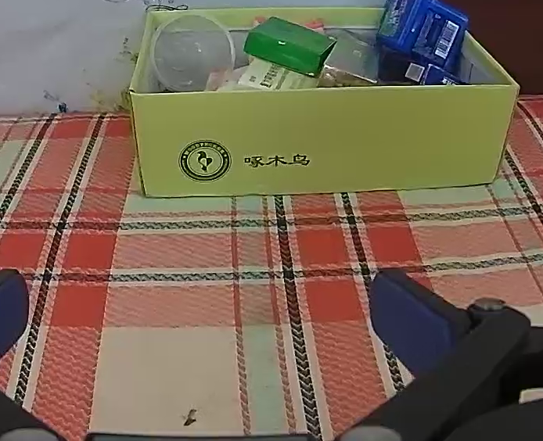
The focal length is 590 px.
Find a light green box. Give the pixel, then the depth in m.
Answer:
(324,135), 0.395 m

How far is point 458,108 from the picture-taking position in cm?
38.9

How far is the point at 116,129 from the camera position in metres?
0.493

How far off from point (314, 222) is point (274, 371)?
0.420ft

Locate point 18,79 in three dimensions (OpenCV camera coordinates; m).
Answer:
(-0.240, -0.131, 0.504)

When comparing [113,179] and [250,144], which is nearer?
[250,144]

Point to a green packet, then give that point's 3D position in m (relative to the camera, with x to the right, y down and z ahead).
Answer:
[287, 44], at (0.014, -0.132, 0.428)

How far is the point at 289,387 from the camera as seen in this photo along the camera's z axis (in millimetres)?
303

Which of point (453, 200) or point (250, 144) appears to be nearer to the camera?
point (250, 144)

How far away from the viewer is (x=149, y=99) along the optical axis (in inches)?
14.32

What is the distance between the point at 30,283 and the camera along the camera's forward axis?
13.71 inches

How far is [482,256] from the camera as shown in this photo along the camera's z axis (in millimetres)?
385

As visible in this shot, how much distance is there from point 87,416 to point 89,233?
14.5 cm

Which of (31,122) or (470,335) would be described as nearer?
(470,335)

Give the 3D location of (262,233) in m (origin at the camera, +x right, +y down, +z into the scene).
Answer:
(-0.006, 0.009, 0.393)

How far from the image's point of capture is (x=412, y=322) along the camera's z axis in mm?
122

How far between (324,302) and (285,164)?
0.358 feet

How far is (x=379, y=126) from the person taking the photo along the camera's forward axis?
393 millimetres

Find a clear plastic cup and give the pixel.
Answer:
(191, 53)

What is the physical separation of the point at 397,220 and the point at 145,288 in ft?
0.593
